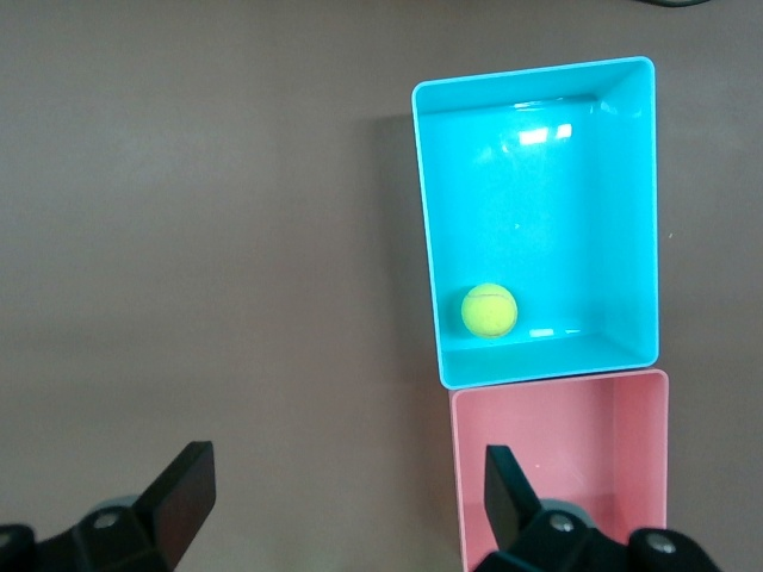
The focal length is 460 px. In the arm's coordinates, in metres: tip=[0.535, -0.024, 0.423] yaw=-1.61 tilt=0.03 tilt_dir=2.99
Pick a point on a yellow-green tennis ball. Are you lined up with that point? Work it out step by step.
Yellow-green tennis ball: pixel (489, 309)
Where the gripper would land: (373, 288)
Error right in the image ≈ 0.132 m
Error up in the image ≈ -0.019 m
Image right, in the arm's axes = (cos(yaw), sin(yaw)) = (cos(-1.61), sin(-1.61)) = (-0.039, -0.999)
Image up, in the arm's axes = (-sin(yaw), cos(yaw)) = (0.999, -0.039)
Move = error right × image right + error up × image up = 0.132 × (-0.039, -0.999) + (-0.019) × (0.999, -0.039) = (-0.024, -0.131) m
New position = tip + move = (0.535, -0.024) + (-0.024, -0.131) = (0.511, -0.155) m
Length of the move = √((-0.024)² + (-0.131)²) = 0.133 m
Lined up (within 0.02 m)? 0.133 ≥ 0.02, so no
